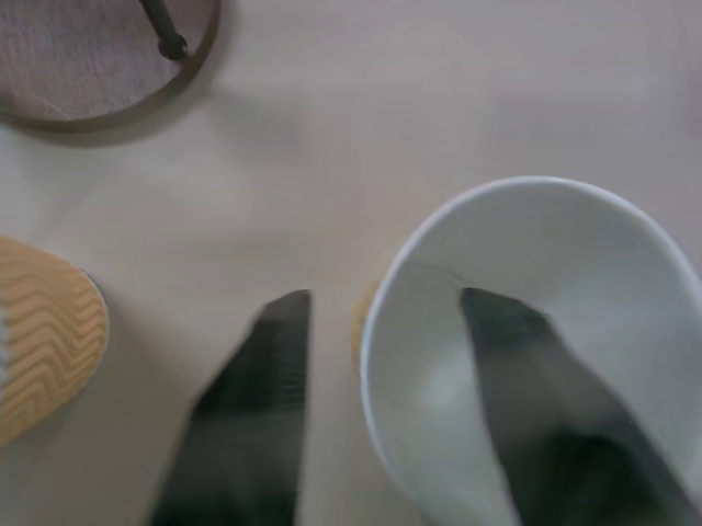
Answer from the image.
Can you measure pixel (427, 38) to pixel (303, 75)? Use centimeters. 5.4cm
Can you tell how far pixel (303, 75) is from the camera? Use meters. 0.167m
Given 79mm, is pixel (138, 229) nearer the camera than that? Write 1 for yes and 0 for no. 0
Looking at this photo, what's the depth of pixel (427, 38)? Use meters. 0.176m
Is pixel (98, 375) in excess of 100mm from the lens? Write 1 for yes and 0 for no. 1
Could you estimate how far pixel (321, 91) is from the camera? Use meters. 0.168m
